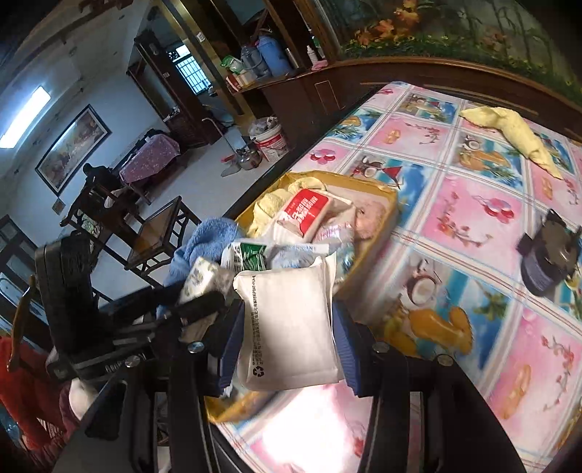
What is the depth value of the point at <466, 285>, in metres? 0.168 metres
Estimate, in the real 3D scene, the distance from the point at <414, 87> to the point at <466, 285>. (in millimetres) 540 millimetres
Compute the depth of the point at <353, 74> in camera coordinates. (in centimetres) 102.7 centimetres
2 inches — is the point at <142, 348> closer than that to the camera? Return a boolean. False
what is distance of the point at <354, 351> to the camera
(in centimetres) 7.6 centimetres
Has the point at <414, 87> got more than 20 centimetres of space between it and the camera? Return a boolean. True
